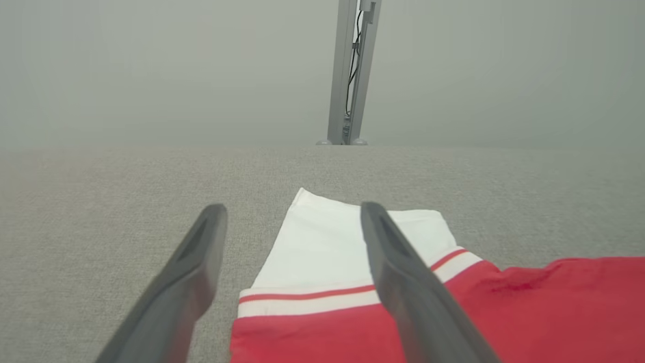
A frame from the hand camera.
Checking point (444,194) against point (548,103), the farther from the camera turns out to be point (548,103).
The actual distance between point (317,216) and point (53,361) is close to 18.4 cm.
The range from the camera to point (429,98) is 67.8 cm.
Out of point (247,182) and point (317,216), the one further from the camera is point (247,182).
